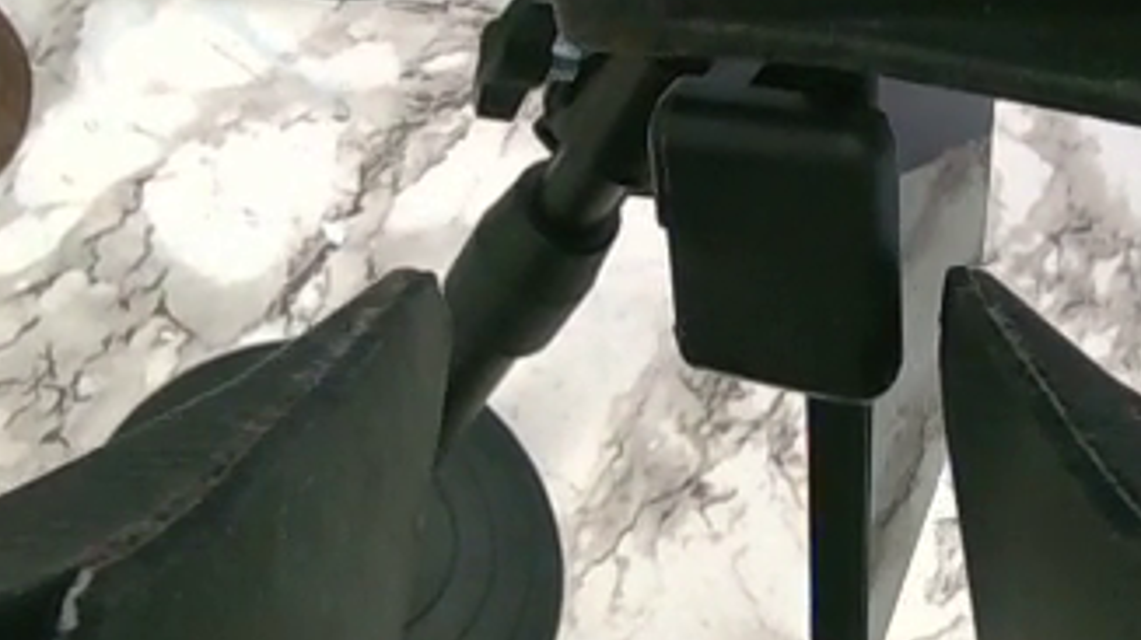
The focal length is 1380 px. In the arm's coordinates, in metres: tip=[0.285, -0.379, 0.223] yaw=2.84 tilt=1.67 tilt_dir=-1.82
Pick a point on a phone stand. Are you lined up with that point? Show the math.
Phone stand: pixel (484, 585)
Going straight down, the gripper lands at: (691, 302)
Error right in the image ≈ 0.033 m (measured in the arm's xy plane; from this camera angle, the point appears left of the landing spot)
Error up in the image ≈ 0.064 m (measured in the arm's xy plane; from this camera angle, the point appears below the landing spot)
Image right, in the arm's axes = (cos(yaw), sin(yaw)) = (cos(2.84), sin(2.84)) = (-0.955, 0.297)
Image up, in the arm's axes = (-sin(yaw), cos(yaw)) = (-0.297, -0.955)
Move = error right · image right + error up · image up = 0.033 · (-0.955, 0.297) + 0.064 · (-0.297, -0.955) = (-0.051, -0.051) m
New position = tip + move = (0.285, -0.379) + (-0.051, -0.051) = (0.234, -0.430) m
Length of the move = √((-0.051)² + (-0.051)²) = 0.072 m
Lined up (within 0.02 m)? 0.072 ≥ 0.02, so no
